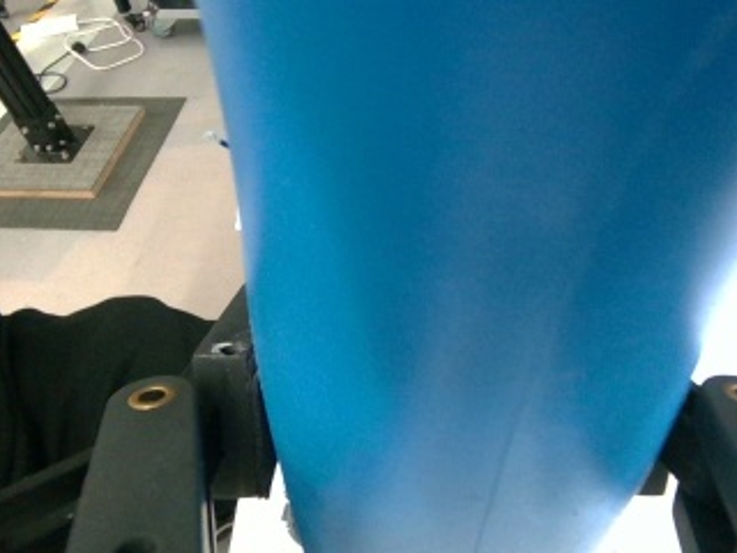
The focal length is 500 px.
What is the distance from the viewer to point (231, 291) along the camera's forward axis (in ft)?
3.877

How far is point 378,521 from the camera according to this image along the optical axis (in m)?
0.071

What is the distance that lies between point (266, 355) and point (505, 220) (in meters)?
0.036

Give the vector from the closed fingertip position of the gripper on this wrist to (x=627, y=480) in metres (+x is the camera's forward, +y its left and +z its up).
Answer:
(-0.041, -0.027, -0.023)

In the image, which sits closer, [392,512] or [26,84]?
[392,512]

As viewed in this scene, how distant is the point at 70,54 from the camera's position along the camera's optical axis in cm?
196.2

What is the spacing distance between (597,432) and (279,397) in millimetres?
40

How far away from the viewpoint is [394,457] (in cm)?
6.3

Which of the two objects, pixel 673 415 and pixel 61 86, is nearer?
pixel 673 415

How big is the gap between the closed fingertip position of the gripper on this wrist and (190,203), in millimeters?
1380

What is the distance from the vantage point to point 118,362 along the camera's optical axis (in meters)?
0.393

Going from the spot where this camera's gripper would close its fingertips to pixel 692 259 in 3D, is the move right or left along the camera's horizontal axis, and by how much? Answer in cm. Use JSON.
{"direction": "right", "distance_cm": 2.0}

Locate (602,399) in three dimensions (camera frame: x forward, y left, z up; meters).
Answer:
(0.057, -0.027, -0.014)

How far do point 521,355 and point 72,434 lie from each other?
39.7 centimetres

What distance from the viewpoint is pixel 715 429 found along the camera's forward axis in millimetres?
66

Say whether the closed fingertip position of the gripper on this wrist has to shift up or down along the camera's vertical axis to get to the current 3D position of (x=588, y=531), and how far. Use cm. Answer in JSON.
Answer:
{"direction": "down", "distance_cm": 3.3}

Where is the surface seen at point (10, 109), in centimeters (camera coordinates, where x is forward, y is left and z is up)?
(139.2, 99.5, 46.4)

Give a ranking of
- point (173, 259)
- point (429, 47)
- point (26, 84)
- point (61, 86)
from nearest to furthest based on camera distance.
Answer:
point (429, 47) → point (173, 259) → point (26, 84) → point (61, 86)

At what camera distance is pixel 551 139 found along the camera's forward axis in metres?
0.038

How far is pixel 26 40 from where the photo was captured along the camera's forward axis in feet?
6.722

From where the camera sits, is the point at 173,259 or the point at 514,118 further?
the point at 173,259

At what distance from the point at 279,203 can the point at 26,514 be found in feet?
0.181

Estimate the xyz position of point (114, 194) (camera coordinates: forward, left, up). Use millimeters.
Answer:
(1422, 721, 232)

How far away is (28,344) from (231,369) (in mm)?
406

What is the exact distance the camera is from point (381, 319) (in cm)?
5.0

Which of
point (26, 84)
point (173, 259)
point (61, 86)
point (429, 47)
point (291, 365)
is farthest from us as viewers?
point (61, 86)

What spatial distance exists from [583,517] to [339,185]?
6.2 cm
